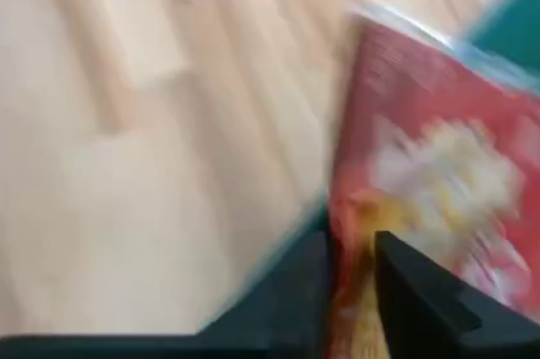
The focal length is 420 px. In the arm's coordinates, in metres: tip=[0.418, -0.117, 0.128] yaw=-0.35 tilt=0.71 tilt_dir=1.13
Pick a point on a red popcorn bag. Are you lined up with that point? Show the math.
Red popcorn bag: at (471, 210)
Going straight down, the gripper lands at: (355, 244)
Gap right in the image ≈ 0.035 m
Gap up in the image ≈ 0.011 m
Image right, in the arm's axes = (cos(yaw), sin(yaw)) = (cos(-0.35), sin(-0.35)) = (0.939, -0.343)
Image up, in the arm's axes = (-sin(yaw), cos(yaw)) = (0.343, 0.939)
Move = gap right × image right + gap up × image up = 0.035 × (0.939, -0.343) + 0.011 × (0.343, 0.939) = (0.037, -0.002) m
Goal = tip + move = (0.418, -0.117) + (0.037, -0.002) = (0.455, -0.119) m
Distance to move = √(0.037² + (-0.002)²) = 0.037 m
Lined up (within 0.02 m)? 0.037 ≥ 0.02, so no
